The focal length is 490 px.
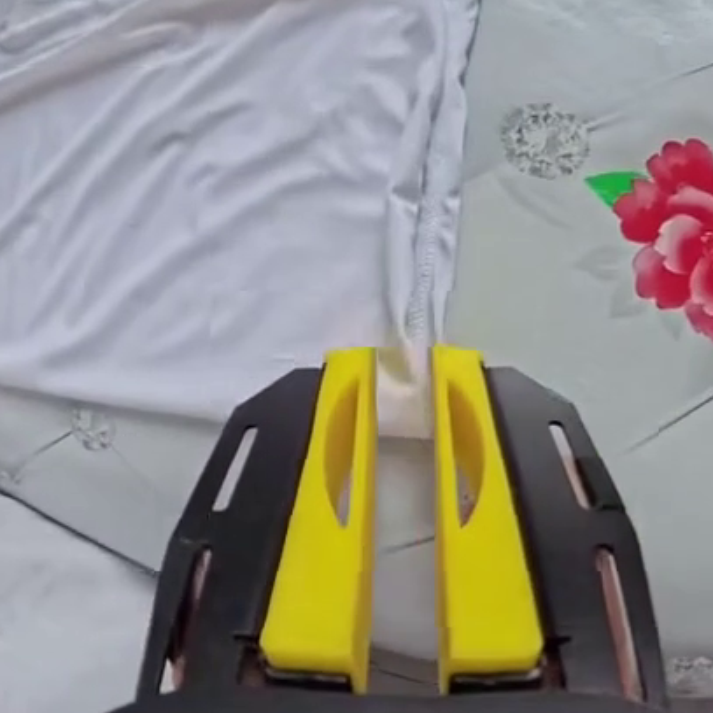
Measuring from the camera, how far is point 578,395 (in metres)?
0.156

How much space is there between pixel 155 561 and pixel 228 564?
177mm

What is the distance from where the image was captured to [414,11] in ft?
0.575

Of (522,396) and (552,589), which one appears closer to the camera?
(552,589)

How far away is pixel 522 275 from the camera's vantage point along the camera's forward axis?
0.163 m

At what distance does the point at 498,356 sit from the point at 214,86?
0.553 ft

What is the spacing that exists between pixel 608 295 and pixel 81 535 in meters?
0.267

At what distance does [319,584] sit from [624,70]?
0.652 feet

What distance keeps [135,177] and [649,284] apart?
219mm

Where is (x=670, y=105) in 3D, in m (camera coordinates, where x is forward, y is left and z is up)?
(0.148, -0.117, 0.096)

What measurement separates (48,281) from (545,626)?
0.254m

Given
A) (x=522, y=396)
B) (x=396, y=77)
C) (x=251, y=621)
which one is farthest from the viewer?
(x=396, y=77)

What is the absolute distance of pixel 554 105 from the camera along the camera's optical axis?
161 mm

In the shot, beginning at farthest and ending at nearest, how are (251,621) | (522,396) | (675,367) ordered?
1. (675,367)
2. (522,396)
3. (251,621)

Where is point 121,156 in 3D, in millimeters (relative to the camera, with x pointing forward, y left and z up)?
(209, 112, 95)

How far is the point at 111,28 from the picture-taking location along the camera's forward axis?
21.4 centimetres

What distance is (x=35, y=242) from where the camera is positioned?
0.735 feet

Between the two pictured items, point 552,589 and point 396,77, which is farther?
point 396,77

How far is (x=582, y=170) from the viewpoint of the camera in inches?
6.23

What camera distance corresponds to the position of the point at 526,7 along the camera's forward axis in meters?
0.163

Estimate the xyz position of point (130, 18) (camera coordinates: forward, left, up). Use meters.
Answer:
(0.210, 0.122, 0.179)

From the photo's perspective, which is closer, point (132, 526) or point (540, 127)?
point (540, 127)

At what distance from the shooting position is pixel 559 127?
0.526 feet
